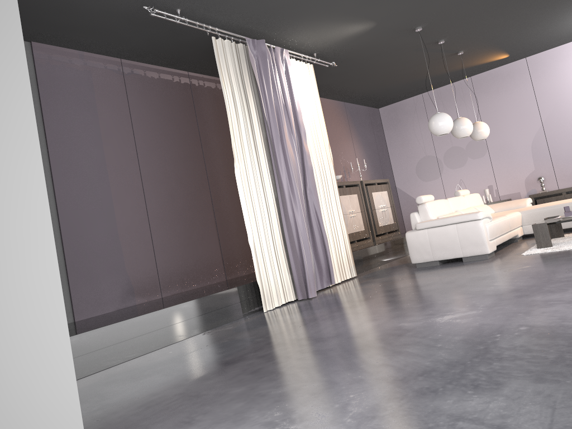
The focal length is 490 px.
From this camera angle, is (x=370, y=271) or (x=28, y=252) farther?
(x=370, y=271)

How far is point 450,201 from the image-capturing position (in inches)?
268

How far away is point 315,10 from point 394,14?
1091 mm

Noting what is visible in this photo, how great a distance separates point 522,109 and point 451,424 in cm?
867

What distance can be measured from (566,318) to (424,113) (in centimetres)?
807

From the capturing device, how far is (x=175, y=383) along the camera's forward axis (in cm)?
279

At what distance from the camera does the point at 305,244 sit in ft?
17.3

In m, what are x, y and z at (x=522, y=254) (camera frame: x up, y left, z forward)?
(-0.69, -2.52, 5.28)

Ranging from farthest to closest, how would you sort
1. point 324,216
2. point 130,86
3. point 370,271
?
1. point 370,271
2. point 324,216
3. point 130,86

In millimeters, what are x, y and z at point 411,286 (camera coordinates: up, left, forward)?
(-901, -1180, 4635)

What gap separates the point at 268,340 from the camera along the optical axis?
346 centimetres

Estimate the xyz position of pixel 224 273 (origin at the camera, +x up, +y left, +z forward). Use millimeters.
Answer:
(-1030, 762, 6109)

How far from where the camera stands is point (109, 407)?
2566 mm

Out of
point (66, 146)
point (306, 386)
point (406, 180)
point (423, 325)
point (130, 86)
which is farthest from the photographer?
point (406, 180)

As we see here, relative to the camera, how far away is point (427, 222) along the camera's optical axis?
19.2 ft

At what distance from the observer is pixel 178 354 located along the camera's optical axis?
141 inches

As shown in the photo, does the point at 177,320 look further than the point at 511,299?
Yes

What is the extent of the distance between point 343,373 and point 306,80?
182 inches

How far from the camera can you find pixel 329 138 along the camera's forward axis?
8839mm

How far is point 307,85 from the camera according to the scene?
637cm

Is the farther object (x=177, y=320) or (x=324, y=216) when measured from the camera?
(x=324, y=216)

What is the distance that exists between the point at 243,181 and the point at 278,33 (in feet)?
6.23

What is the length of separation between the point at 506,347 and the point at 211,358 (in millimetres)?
1841
